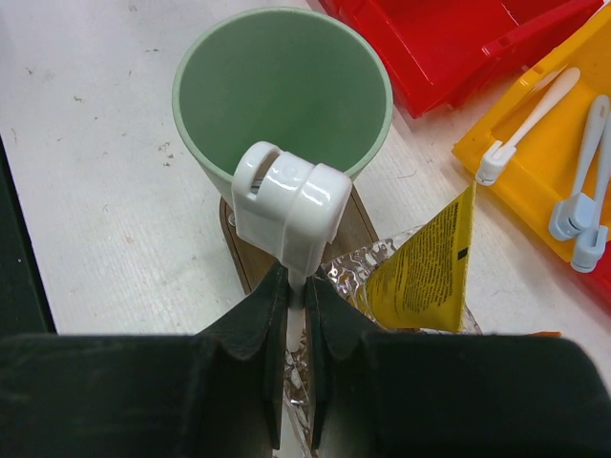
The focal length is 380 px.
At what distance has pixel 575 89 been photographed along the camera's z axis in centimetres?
34.2

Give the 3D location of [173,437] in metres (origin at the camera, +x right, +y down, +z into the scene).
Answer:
(-0.010, 0.016, 0.028)

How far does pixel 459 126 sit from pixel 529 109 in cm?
5.4

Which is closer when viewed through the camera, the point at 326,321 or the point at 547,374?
the point at 547,374

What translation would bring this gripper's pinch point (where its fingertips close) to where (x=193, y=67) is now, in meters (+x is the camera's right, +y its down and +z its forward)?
(-0.042, -0.084, 0.003)

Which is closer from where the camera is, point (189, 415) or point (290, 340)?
point (189, 415)

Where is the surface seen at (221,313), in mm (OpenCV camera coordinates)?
(-59, 62, 273)

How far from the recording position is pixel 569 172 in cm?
31.5

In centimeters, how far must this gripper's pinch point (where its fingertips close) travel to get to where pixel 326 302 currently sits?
4.9

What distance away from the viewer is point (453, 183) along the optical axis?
12.31 inches

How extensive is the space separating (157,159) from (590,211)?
0.314 metres

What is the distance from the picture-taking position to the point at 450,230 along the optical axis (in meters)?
0.124

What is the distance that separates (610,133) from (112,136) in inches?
16.28

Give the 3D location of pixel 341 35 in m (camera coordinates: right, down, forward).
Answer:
(0.016, -0.084, 0.163)

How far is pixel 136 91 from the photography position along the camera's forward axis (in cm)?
32.2

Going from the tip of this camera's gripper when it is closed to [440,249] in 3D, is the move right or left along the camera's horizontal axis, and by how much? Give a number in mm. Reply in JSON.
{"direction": "right", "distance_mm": 50}

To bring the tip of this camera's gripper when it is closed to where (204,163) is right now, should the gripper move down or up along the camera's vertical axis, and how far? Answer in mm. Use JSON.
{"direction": "up", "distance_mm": 42}

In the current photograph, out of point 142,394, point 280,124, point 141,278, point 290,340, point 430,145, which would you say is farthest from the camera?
point 430,145

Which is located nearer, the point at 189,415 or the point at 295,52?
the point at 189,415

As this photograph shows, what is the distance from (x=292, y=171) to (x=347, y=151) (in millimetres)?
124

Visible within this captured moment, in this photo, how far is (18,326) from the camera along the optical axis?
262 mm

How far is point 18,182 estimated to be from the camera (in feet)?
0.962

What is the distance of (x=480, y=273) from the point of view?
29.2 centimetres

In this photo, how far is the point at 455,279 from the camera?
0.114 meters

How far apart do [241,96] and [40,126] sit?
0.728 ft

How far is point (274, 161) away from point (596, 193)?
297mm

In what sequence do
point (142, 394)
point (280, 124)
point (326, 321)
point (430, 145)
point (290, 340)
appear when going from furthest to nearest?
point (430, 145), point (280, 124), point (290, 340), point (326, 321), point (142, 394)
